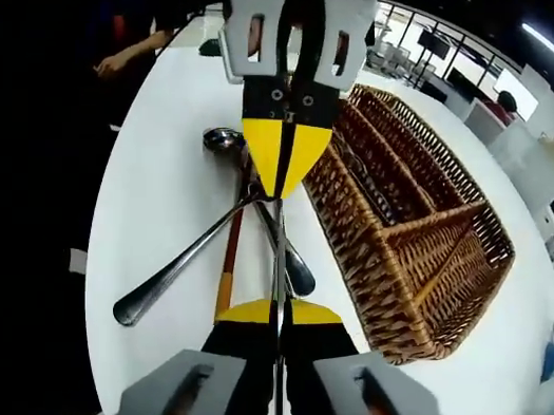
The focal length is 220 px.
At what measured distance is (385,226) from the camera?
0.19m

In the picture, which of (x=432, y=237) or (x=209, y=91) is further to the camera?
(x=209, y=91)

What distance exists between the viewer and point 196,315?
11.9cm

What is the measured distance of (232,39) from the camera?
0.08 metres

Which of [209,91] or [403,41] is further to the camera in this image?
[403,41]

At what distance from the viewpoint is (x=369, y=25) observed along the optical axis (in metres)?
0.09

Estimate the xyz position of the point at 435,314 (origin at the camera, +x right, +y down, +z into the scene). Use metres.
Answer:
(0.144, 0.099, 0.148)

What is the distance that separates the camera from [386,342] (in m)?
0.12

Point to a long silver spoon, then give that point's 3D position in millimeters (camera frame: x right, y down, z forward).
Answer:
(175, 267), at (-66, 40, 131)

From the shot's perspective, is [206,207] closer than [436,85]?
Yes

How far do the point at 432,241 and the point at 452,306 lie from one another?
7.7 centimetres

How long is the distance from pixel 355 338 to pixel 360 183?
149mm

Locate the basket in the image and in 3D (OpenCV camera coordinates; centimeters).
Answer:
[424, 239], at (15.5, 3.5, 19.6)

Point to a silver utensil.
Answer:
(278, 253)

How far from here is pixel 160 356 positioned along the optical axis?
97 millimetres

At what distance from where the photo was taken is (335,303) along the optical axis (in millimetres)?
146

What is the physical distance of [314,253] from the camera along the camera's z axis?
16.8 centimetres

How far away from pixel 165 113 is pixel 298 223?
0.689 feet

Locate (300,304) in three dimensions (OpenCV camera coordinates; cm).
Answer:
(1.1, 4.6, 9.8)

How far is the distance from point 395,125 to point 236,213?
10.37 inches

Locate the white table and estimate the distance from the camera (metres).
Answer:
(160, 197), 0.163 metres
